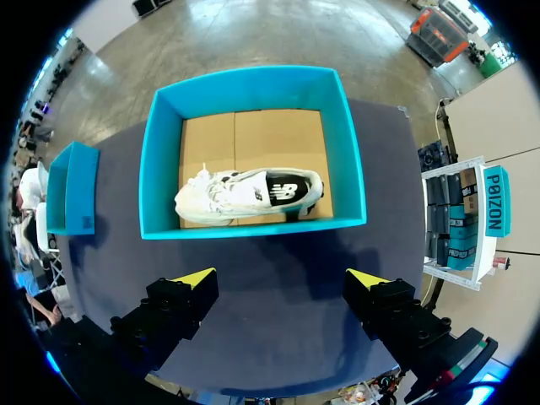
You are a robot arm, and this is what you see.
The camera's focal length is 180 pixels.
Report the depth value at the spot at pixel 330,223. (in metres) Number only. 0.248
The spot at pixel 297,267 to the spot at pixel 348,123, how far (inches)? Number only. 12.2
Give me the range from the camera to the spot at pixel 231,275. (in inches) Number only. 14.7
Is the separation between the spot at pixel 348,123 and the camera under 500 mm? Yep.
